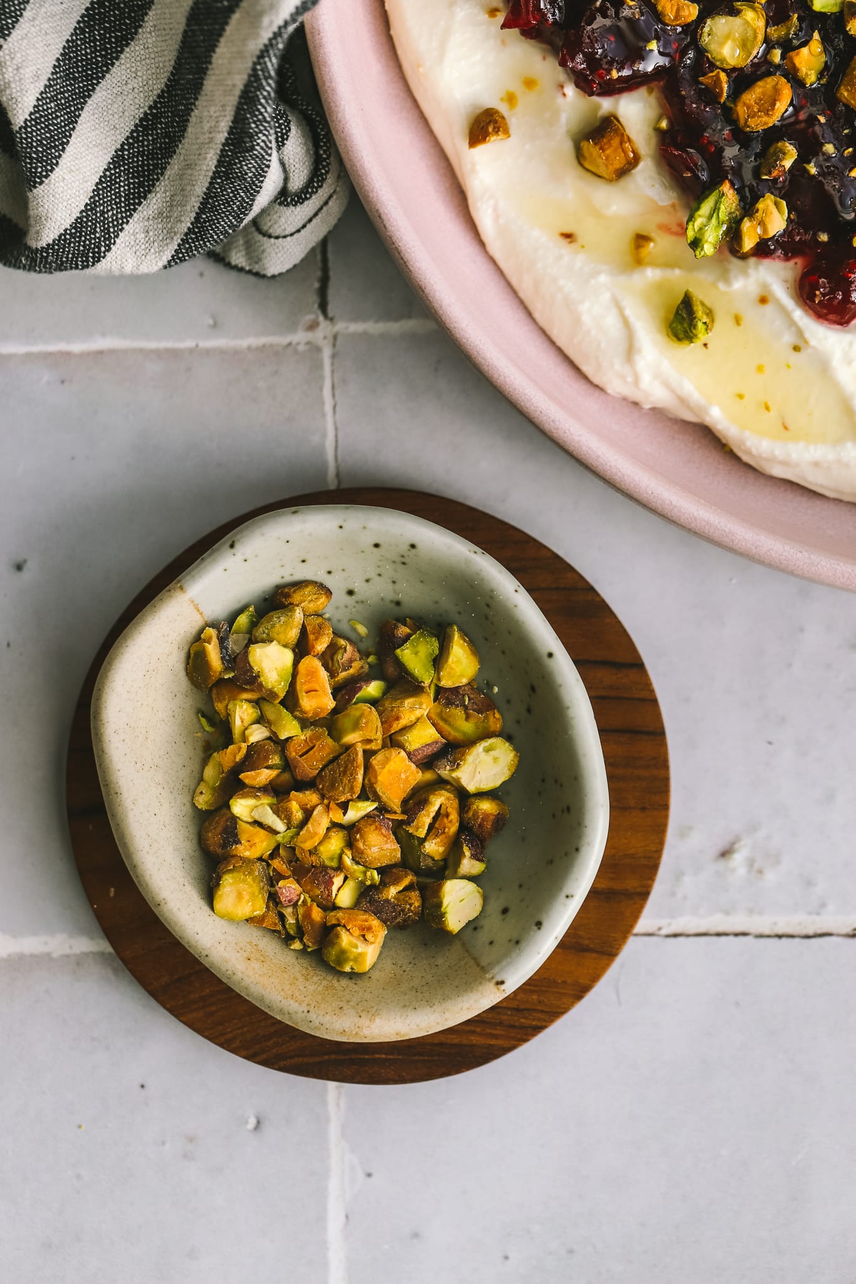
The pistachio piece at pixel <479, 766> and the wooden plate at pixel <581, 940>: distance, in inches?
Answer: Somewhere around 1.5 in.
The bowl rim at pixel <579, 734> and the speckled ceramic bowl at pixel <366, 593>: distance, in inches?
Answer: Somewhere around 1.8 in.
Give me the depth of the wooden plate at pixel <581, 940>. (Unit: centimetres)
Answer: I'd say 24.5 cm.
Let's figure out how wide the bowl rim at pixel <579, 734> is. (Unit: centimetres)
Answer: Roughly 8.6 cm.
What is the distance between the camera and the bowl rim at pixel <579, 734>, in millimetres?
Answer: Close to 226 mm.
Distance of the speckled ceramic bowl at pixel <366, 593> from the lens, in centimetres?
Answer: It's roughly 24.3 cm from the lens.
